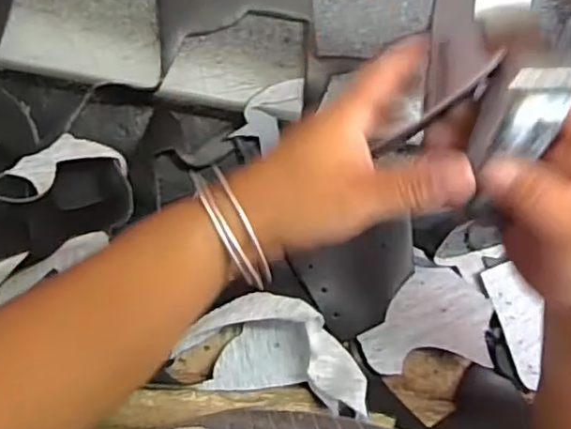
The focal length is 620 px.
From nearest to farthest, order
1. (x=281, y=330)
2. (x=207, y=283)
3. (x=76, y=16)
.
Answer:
(x=207, y=283), (x=76, y=16), (x=281, y=330)

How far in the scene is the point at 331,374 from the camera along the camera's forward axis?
1.444 feet

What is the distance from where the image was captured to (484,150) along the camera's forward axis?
313 mm

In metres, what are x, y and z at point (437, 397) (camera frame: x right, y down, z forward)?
(0.117, 0.141, 0.474)

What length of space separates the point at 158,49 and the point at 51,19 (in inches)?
2.81

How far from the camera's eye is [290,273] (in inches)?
18.10

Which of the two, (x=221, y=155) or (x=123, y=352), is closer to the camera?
(x=123, y=352)

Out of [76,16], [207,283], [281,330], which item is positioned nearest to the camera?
[207,283]

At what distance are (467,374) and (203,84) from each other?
0.976 ft

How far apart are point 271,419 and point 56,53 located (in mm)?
272

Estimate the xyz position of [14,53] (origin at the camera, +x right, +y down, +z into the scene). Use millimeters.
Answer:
(-176, -104, 404)

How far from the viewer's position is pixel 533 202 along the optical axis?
1.014 feet

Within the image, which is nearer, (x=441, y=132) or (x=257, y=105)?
(x=441, y=132)

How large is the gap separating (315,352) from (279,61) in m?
0.204

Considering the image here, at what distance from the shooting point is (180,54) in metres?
0.421

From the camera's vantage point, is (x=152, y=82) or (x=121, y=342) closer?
(x=121, y=342)

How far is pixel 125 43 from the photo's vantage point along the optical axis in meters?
0.418

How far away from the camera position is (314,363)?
1.424 ft

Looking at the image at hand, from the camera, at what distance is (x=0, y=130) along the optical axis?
40.2cm

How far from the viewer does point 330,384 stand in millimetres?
430

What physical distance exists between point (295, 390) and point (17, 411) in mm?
200

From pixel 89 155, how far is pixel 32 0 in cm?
10.4

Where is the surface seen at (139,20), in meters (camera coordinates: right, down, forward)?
(-0.098, -0.129, 0.419)
